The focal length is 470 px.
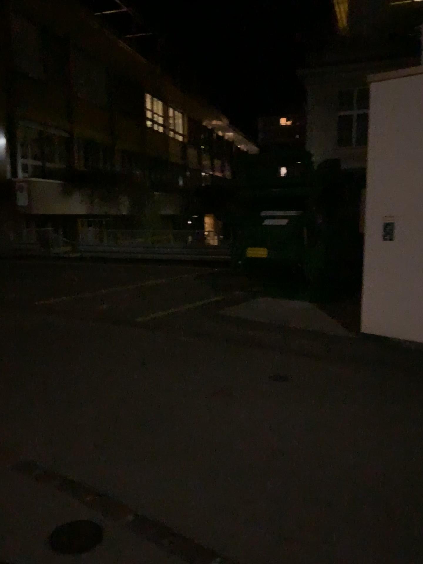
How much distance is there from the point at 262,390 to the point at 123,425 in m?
1.44

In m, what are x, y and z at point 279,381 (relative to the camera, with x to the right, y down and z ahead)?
(0.70, 1.07, 4.76)

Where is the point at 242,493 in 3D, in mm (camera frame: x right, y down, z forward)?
(187, 1283, 2771)

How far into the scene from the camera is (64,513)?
2.54 m

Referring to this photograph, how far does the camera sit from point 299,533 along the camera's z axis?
244cm

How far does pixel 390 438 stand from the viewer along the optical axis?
11.6 feet

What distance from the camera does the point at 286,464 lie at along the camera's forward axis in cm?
311

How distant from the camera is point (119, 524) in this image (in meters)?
2.46

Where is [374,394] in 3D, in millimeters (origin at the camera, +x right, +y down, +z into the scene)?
(1550, 1121, 4445)

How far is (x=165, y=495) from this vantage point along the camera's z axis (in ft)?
8.95

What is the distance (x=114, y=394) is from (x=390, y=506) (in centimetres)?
251

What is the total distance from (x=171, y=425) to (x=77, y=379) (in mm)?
1440

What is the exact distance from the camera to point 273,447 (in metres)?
3.36

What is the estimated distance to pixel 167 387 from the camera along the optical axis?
4500mm

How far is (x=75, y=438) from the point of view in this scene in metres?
3.43
